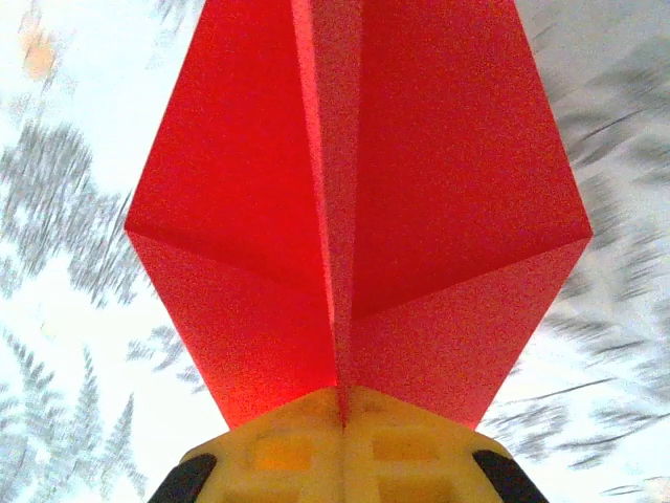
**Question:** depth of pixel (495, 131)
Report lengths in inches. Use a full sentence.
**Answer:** The estimated depth of pixel (495, 131) from the camera is 3.6 inches.

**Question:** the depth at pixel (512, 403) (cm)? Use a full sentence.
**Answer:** Pixel (512, 403) is at a depth of 12.8 centimeters.

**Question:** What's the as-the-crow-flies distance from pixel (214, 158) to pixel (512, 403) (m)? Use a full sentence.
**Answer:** The 3D distance between pixel (214, 158) and pixel (512, 403) comes to 0.114 meters.

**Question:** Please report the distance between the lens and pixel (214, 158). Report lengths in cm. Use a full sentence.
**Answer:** Relative to the camera, pixel (214, 158) sits at a depth of 8.9 centimeters.

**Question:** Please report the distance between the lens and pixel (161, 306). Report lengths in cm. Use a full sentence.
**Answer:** The camera is separated from pixel (161, 306) by 15.1 centimeters.

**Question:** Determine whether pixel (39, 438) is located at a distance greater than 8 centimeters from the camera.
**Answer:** yes

